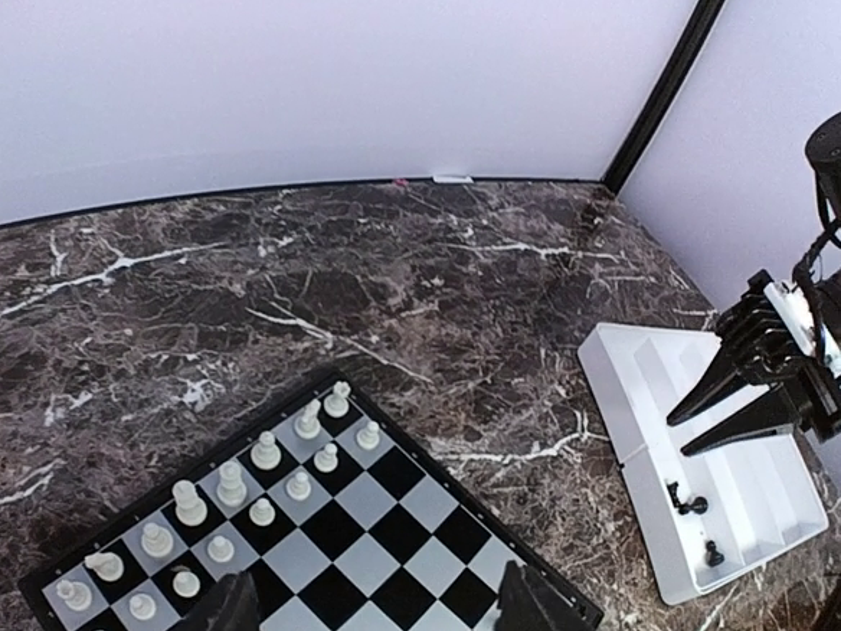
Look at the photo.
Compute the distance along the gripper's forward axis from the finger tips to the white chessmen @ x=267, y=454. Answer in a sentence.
The fingertips would come level with the white chessmen @ x=267, y=454 after a forward move of 188 mm.
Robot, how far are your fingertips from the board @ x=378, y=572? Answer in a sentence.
From the fingertips, the distance to the board @ x=378, y=572 comes to 218 mm.
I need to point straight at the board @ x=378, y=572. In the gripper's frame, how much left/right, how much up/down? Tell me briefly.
Move 3 mm right and 168 mm down.
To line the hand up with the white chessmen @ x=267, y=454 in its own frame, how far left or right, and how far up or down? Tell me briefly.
You'd move 69 mm left and 110 mm down.
